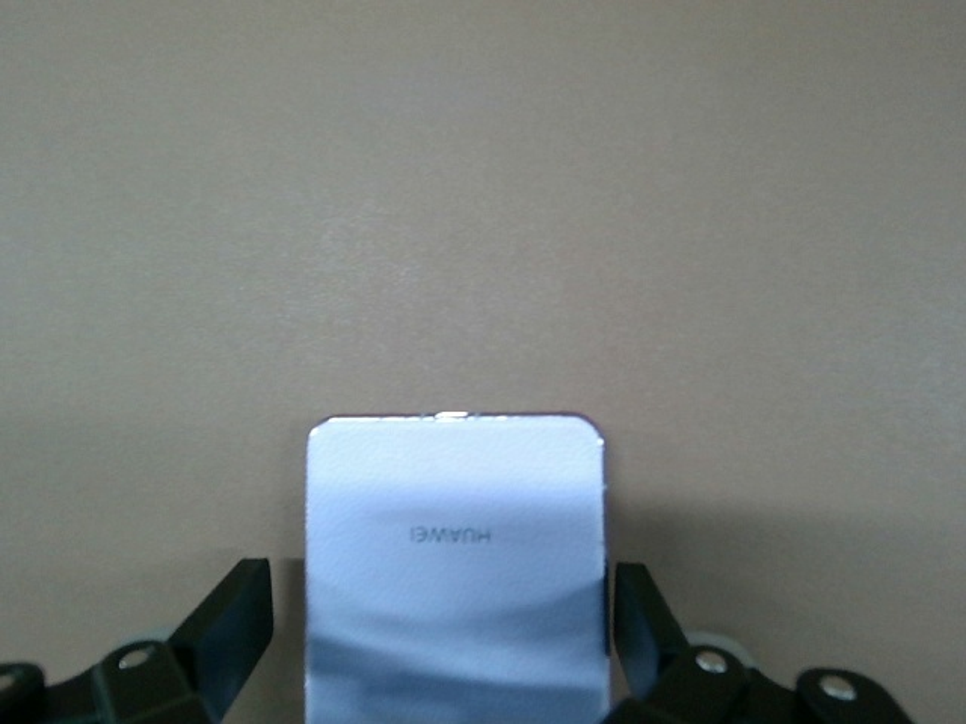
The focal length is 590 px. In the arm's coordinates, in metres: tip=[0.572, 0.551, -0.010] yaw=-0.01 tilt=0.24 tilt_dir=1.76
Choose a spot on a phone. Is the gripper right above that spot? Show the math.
Phone: pixel (458, 566)
Where the gripper would land: (448, 576)
Error right in the picture: about 0.005 m
Error up in the picture: about 0.009 m
Picture right, in the arm's axes = (cos(yaw), sin(yaw)) = (cos(-0.01), sin(-0.01)) = (1.000, -0.010)
Picture up, in the arm's axes = (-sin(yaw), cos(yaw)) = (0.010, 1.000)
Move = error right * picture right + error up * picture up = 0.005 * (1.000, -0.010) + 0.009 * (0.010, 1.000) = (0.005, 0.009) m
New position = tip + move = (0.572, 0.551) + (0.005, 0.009) = (0.577, 0.560) m
Distance to move = sqrt(0.005^2 + 0.009^2) = 0.010 m
Lined up (within 0.02 m)? 0.010 < 0.02, so yes
